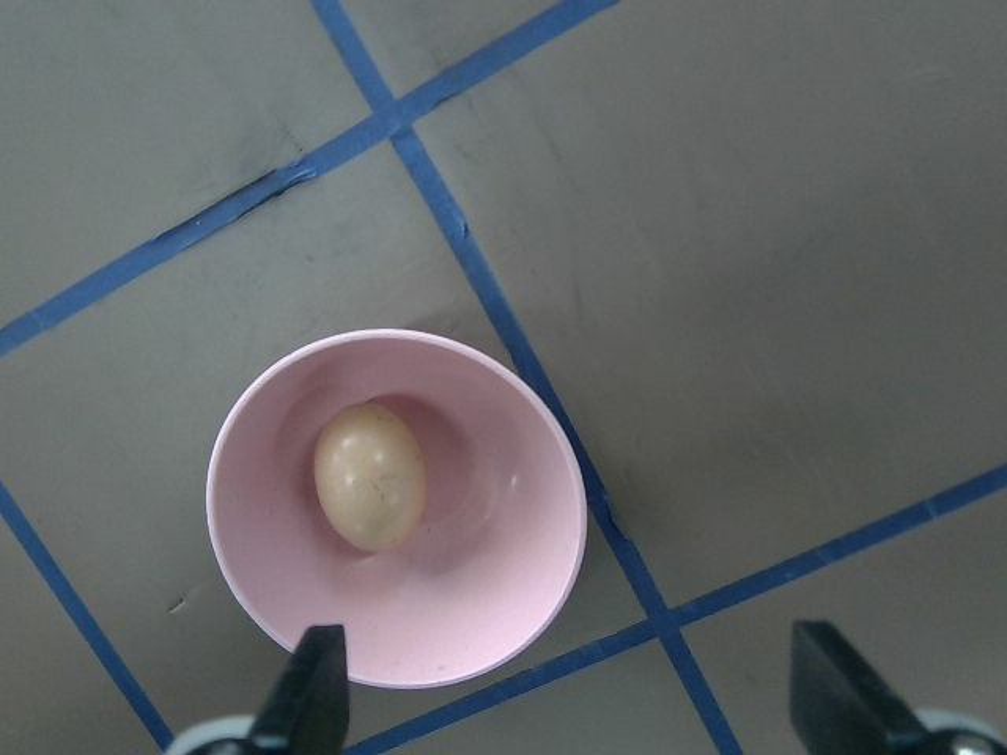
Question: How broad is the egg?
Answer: 4.3cm

